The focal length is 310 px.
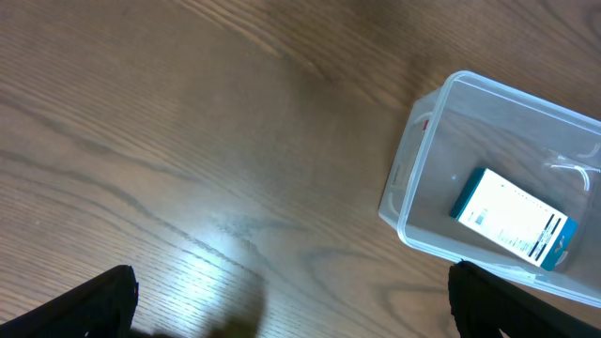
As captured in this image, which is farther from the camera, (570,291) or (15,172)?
(570,291)

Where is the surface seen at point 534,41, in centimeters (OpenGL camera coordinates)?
(31.7, 17.6, -41.2)

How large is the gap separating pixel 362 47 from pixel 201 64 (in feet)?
0.664

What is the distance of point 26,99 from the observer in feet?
1.145

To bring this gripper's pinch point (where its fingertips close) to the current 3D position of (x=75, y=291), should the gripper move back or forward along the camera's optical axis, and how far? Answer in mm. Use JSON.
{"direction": "back", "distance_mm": 21}

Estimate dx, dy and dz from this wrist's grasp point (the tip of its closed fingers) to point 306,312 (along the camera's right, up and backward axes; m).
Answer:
(0.006, -0.149, -0.297)

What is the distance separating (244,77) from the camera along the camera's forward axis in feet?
1.228

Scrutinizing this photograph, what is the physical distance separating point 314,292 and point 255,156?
0.622ft

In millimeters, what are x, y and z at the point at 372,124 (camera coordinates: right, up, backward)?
(90, 59, -393)

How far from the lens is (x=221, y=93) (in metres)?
0.372

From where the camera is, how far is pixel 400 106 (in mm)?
396

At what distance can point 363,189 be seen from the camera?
0.394 metres

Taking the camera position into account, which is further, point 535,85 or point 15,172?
point 535,85

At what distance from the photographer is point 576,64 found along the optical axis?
16.51 inches

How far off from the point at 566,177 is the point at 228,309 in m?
0.493

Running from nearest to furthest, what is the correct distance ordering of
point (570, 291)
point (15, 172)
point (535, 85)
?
point (15, 172) → point (570, 291) → point (535, 85)

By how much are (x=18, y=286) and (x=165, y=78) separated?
0.301 meters

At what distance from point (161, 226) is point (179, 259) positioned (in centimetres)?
4.6

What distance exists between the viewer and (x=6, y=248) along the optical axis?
1.158 feet

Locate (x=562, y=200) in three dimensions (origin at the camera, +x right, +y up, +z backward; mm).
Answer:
(366, -42, -424)

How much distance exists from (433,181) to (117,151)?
398 mm

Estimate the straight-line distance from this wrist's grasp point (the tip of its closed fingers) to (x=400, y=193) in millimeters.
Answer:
256

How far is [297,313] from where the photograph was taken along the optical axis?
391 millimetres

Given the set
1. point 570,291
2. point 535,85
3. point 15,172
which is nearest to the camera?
point 15,172

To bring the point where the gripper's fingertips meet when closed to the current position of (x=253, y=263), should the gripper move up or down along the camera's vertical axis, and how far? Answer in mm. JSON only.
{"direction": "down", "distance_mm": 83}

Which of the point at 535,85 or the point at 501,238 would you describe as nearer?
the point at 501,238

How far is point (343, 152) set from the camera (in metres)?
0.390
